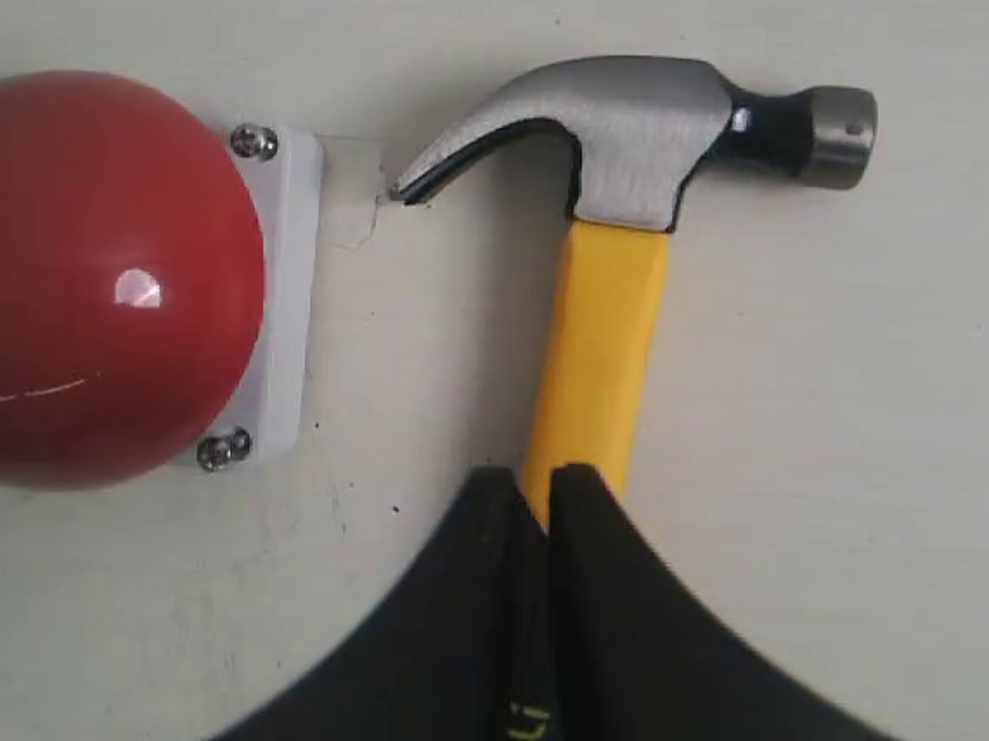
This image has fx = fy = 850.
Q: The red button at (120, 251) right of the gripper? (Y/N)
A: N.
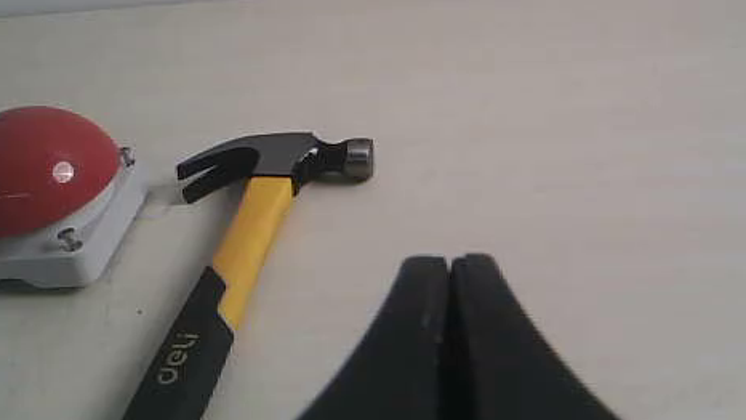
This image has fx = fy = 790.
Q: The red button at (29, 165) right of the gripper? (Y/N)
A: N.
